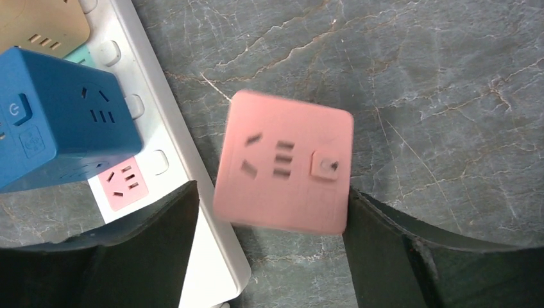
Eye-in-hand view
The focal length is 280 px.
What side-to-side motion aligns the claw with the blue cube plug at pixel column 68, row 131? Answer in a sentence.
I need to move sideways to line up with the blue cube plug at pixel column 68, row 131, and the move is 9.9 centimeters to the left.
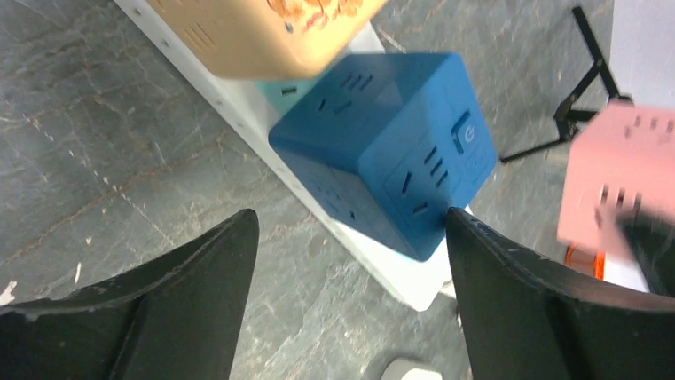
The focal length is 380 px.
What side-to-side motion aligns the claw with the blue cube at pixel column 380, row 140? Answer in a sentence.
I need to move sideways to line up with the blue cube at pixel column 380, row 140, and the move is 1.0 centimeters to the right.
